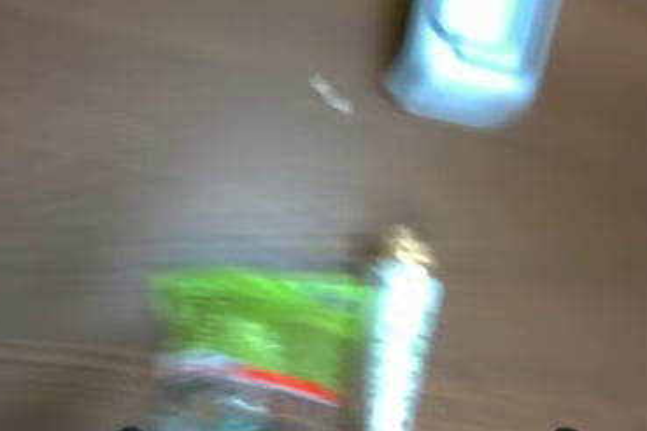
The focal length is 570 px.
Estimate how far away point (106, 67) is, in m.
0.386
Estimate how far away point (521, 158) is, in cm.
49.6
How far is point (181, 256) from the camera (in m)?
0.396
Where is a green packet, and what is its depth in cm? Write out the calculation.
Pixel: (263, 328)
Endpoints: (157, 379), (341, 404)
Size in the image = sqrt((341 - 157)**2 + (404 - 379)**2) = 186 px
Real size ~ 12.7 cm
Depth = focal length * real size / size in the image = 570 * 12.7 / 186 = 38.9 cm
